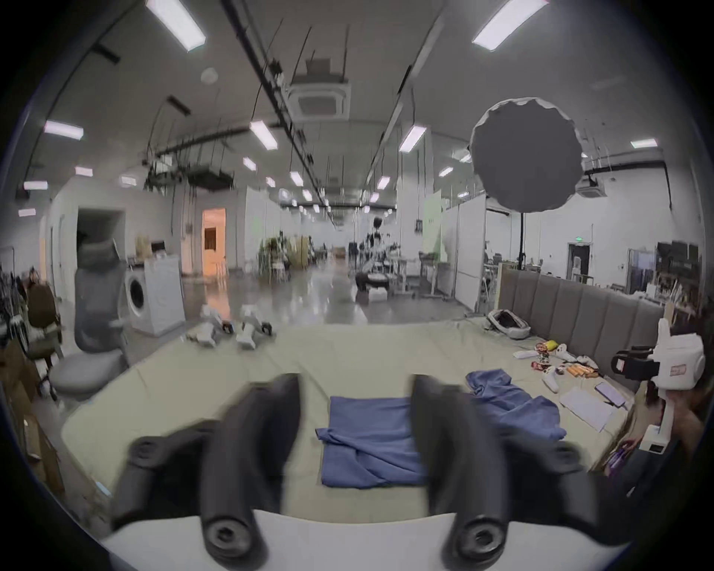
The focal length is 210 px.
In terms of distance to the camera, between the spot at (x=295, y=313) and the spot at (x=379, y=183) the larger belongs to the spot at (x=379, y=183).
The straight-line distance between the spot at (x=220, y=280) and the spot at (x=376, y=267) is 4.4 meters.
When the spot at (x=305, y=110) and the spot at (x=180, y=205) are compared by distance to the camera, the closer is the spot at (x=305, y=110).
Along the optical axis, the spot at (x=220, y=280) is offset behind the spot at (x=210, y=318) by 4.4 meters.
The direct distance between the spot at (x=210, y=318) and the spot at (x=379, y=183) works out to 7.2 meters.
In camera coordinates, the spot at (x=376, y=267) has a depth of 4.7 meters.
